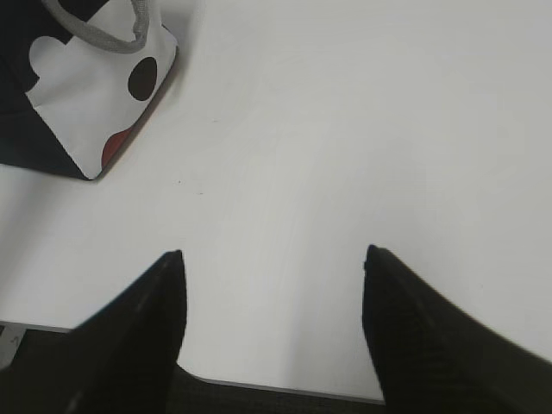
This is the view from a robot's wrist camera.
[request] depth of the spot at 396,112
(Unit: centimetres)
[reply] 45.3 cm
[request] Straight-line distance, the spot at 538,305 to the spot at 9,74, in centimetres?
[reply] 44.6 cm
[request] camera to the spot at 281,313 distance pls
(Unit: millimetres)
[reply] 342 mm
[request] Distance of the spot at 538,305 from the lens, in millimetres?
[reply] 328 mm
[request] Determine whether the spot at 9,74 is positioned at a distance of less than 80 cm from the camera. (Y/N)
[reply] Y
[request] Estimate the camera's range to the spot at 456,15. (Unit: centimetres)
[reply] 53.8 cm
